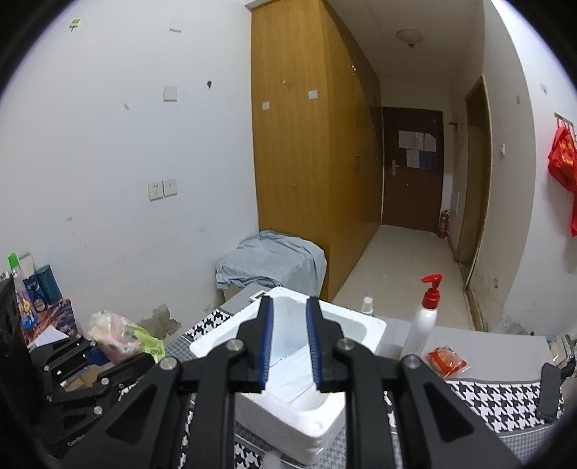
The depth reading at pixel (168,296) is 109 cm.
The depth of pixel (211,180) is 124 cm.
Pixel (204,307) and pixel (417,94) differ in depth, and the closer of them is pixel (204,307).
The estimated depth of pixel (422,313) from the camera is 28 cm.
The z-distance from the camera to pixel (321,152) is 127 cm.
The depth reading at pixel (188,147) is 105 cm.
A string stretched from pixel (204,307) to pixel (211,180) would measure 82 cm.
